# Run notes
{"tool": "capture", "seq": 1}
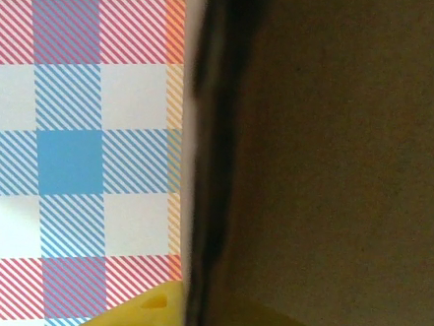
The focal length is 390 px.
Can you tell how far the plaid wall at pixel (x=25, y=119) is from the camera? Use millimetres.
Depth: 495 mm.
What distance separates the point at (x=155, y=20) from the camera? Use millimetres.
Around 507 mm.
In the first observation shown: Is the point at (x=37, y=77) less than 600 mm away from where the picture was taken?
yep
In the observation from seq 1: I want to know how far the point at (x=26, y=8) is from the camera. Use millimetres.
About 483 mm.
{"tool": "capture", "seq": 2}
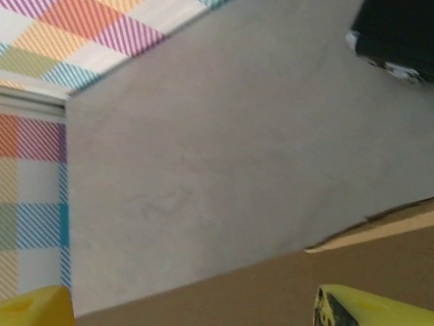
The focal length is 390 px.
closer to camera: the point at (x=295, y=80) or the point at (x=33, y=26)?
the point at (x=295, y=80)
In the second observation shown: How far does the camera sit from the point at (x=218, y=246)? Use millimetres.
The point at (x=218, y=246) sits about 487 mm away.
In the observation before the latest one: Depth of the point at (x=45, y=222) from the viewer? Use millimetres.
It's 510 mm away.
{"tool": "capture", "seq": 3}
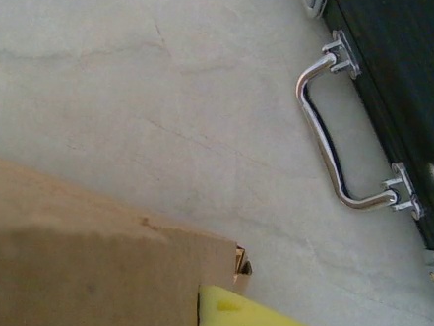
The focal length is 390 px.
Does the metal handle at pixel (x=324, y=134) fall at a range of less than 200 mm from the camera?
nope
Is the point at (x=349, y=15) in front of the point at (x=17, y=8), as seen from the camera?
yep
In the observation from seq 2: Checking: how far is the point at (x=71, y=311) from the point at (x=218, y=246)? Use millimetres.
About 402 mm, straight-line.
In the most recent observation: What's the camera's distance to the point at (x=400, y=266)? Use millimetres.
I'd estimate 260 mm.
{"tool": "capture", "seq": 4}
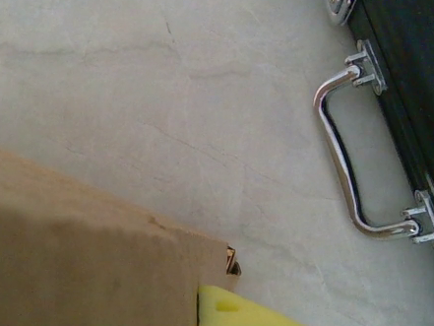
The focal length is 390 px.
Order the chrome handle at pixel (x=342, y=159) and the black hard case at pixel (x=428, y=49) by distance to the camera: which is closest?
The black hard case is nearer the lens.
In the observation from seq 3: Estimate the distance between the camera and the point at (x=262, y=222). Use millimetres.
The point at (x=262, y=222) sits about 271 mm away.
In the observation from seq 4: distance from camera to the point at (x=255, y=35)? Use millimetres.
About 276 mm from the camera.
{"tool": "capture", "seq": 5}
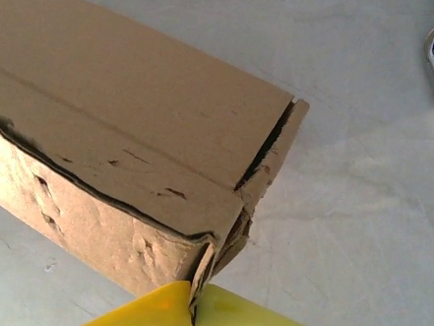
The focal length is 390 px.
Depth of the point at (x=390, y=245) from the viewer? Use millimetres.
The point at (x=390, y=245) sits about 269 mm away.
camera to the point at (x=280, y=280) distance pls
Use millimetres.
Close to 275 mm.
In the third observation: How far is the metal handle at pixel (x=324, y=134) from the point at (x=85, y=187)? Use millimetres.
Best guess: 177 mm.
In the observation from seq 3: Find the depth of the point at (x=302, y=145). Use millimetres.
Approximately 278 mm.
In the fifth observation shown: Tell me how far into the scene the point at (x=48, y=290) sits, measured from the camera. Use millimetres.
It's about 292 mm away.
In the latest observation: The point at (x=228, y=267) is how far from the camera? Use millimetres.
Around 279 mm.
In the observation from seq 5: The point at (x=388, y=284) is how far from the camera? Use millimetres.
I'd estimate 268 mm.
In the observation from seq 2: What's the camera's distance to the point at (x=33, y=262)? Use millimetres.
About 709 mm from the camera.
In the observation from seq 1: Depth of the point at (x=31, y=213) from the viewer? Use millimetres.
Depth: 506 mm.
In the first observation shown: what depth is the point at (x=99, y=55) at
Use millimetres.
Roughly 501 mm.
